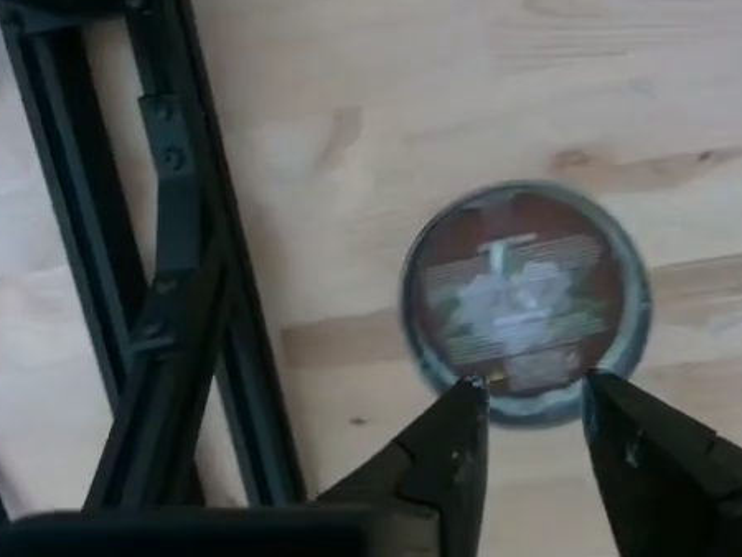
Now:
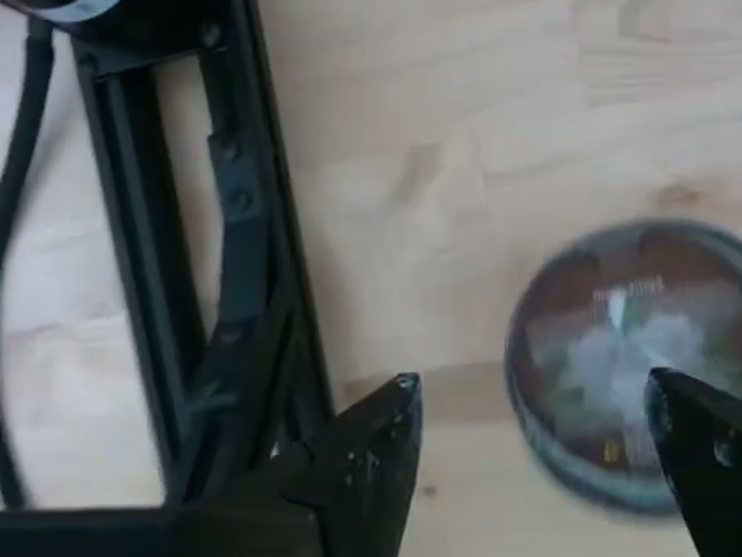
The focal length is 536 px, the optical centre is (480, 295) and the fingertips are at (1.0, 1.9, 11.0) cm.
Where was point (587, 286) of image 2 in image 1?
[471, 237]
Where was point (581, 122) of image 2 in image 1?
[488, 91]
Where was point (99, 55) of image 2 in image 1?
[24, 13]
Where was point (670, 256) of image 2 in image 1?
[542, 213]
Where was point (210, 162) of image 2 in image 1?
[141, 122]
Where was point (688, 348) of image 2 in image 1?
[557, 291]
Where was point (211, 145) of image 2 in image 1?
[142, 106]
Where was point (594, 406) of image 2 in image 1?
[480, 339]
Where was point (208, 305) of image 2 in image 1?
[148, 258]
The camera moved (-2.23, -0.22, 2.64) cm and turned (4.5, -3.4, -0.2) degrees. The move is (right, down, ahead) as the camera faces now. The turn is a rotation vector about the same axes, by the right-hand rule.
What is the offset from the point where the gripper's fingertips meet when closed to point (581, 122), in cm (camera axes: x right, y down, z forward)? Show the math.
In image 1: (488, 91)
Lens distortion: small
With the camera's turn undone = (488, 91) rotated by (-4.5, 3.4, 0.2) degrees = (520, 138)
Shift in x = 520 - 581 = -61 px
Pixels from centre = 520 - 480 = 40 px
Depth = (focal length · move right - pixels from centre · move ahead) / shift = (536 · (-2.23) - 40 · 2.64) / (-61) = (-1195.28 - 105.6) / (-61) = -1300.88 / (-61) = 21.3 cm
Right of the camera = (x - centre x) · depth / focal length = (581 - 480) · 21.3 / 536 = 4.0 cm
Down from the camera = (y - centre y) · depth / focal length = (122 - 295) · 21.3 / 536 = -6.9 cm
From the fingertips = (right, down, depth) - fingertips = (4.0, -6.9, 21.3) - (1.0, 1.9, 11.0) = (3.0, -8.8, 10.3) cm
If I closed now, would that point be between the fingertips? no
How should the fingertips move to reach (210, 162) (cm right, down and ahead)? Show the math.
In image 1: (141, 122)
Lens distortion: small, but the parallax is too slight for a reliable depth
Estimated depth ≈ 23.1 cm
Right of the camera ≈ -11.8 cm
Down from the camera ≈ -5.8 cm
From the fingertips = (right, down, depth) - fingertips = (-11.8, -5.8, 23.1) - (1.0, 1.9, 11.0) = (-12.8, -7.7, 12.1) cm
If I closed now, would that point be between the fingertips? no
